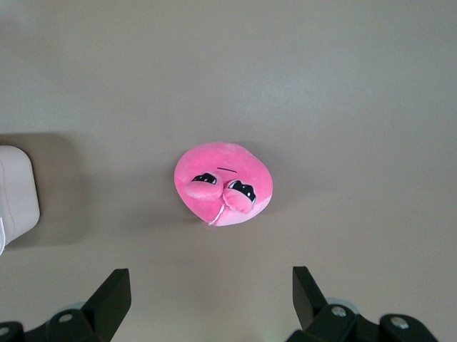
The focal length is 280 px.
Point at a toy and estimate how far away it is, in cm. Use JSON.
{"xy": [223, 184], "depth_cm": 44.7}
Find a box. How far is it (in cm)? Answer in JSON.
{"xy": [18, 194], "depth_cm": 55.1}
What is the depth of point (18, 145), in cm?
60.8
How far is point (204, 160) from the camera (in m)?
0.481
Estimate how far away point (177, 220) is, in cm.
62.3
